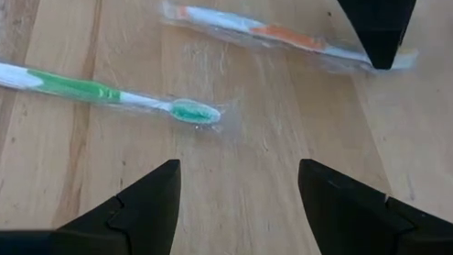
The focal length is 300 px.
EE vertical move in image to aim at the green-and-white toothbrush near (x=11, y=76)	up
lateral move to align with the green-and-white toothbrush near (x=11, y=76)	14.0 cm left
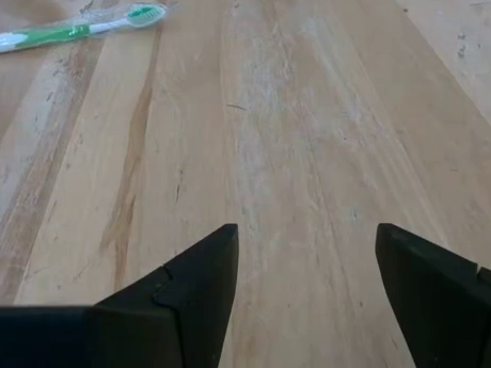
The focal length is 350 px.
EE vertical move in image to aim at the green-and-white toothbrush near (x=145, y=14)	up
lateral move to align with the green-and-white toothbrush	11.3 cm left
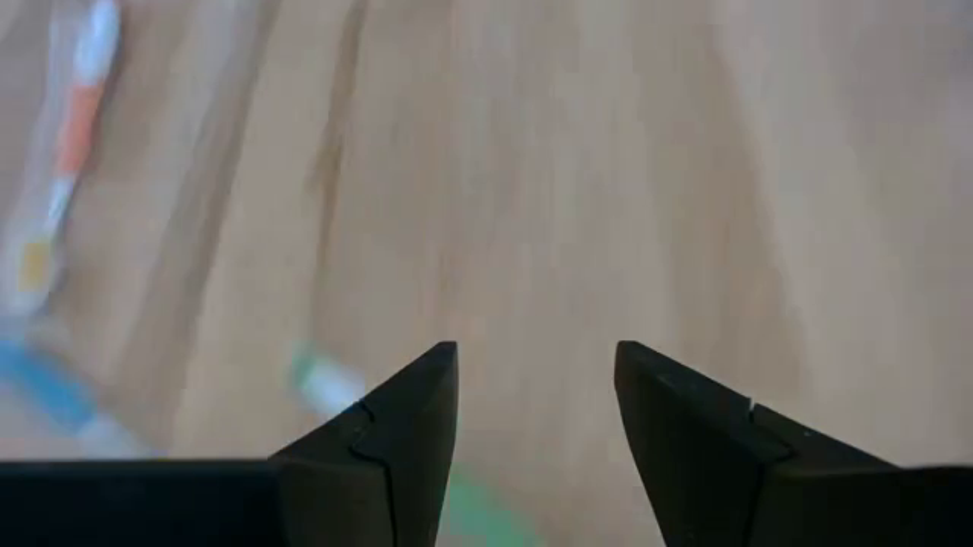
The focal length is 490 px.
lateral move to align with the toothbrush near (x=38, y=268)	19.7 cm left
